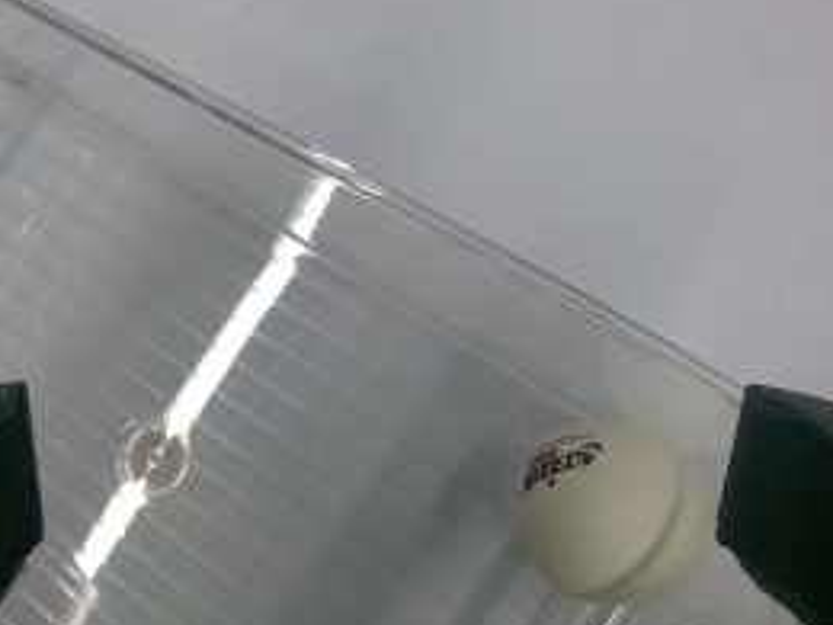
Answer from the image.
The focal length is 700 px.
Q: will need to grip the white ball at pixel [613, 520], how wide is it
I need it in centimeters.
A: 3.7 centimeters wide.
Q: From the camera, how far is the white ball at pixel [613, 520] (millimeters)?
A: Looks like 142 millimeters.
